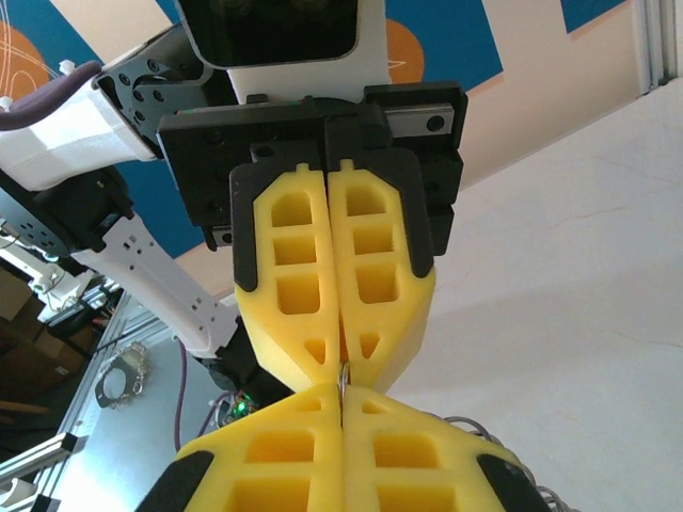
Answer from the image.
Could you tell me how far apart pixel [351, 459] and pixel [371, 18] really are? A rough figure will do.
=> 5 inches
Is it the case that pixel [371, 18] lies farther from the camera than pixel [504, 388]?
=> No
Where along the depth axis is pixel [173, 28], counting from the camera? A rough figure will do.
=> 9 inches
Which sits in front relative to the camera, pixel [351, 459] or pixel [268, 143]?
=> Pixel [351, 459]
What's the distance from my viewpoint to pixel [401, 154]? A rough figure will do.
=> 5 inches
